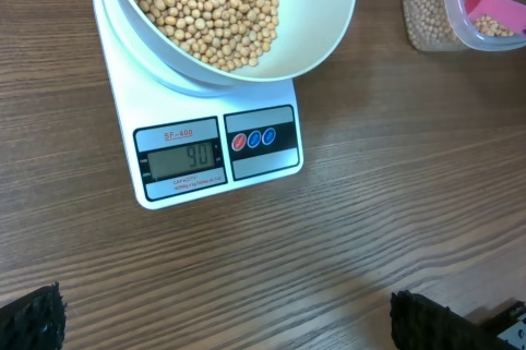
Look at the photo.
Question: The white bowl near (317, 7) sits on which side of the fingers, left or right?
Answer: Right, that's it.

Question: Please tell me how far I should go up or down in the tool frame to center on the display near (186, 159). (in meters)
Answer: The up/down move of the end effector in its own frame that lines it up with the display near (186, 159) is 0.033 meters down.

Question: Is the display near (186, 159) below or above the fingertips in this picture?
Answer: The display near (186, 159) appears above the fingertips in the picture.

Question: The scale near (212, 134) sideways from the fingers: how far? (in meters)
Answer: It's 0.020 meters to the left.

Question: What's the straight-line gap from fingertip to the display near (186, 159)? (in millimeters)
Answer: Close to 191 millimeters.

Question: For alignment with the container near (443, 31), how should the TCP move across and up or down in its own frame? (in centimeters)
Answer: The gripper should go 20.9 centimeters to the right and 5.4 centimeters up.

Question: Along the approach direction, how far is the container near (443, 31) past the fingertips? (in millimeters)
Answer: Something like 317 millimeters.

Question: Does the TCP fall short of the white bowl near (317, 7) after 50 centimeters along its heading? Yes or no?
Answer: no

